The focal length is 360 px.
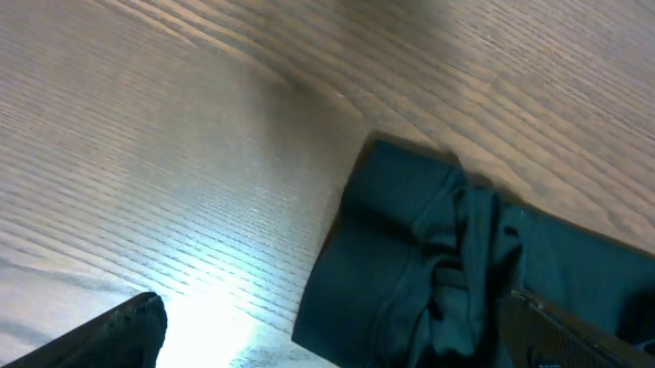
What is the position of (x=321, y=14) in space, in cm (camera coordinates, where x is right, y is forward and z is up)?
(-0.5, 27.5, 13.0)

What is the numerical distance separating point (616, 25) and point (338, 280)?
331 mm

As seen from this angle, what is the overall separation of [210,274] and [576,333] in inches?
9.65

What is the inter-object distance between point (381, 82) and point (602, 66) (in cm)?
20.5

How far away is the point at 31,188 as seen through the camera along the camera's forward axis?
0.822ft

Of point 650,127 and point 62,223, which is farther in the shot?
point 650,127

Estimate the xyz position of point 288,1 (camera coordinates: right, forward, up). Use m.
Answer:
(-0.030, 0.272, 0.138)

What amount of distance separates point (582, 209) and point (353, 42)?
248 mm

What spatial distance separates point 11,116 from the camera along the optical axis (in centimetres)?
24.8

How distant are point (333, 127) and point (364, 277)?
0.119m

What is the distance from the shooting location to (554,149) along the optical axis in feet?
1.006

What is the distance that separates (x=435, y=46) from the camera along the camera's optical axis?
11.37 inches

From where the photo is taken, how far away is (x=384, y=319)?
283 mm

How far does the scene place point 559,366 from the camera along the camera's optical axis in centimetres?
7.4

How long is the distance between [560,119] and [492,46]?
88 mm

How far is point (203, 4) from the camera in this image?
26.3 centimetres

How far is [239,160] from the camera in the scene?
0.269 meters

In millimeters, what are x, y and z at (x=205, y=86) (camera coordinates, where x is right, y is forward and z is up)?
(-90, 265, 72)

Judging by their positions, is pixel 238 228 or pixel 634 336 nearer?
pixel 238 228

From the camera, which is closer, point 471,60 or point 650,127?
point 471,60

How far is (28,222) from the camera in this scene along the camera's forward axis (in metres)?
0.251
